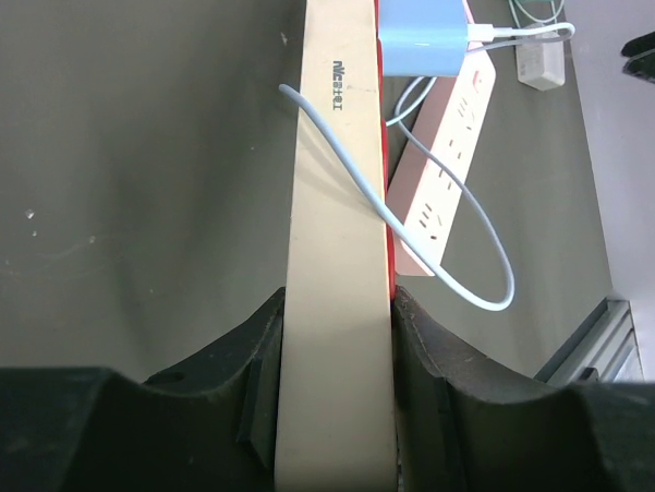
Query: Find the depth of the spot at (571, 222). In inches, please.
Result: It's roughly 20.3 inches from the lens.
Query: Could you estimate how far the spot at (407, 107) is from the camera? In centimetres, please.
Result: Close to 30.6 centimetres.
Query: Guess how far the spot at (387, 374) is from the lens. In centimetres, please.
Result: About 10.4 centimetres.
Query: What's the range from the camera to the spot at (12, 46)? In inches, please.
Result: It's 6.0 inches away.
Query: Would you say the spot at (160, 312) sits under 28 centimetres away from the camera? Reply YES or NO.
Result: YES
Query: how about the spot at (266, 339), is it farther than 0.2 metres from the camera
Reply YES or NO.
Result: NO
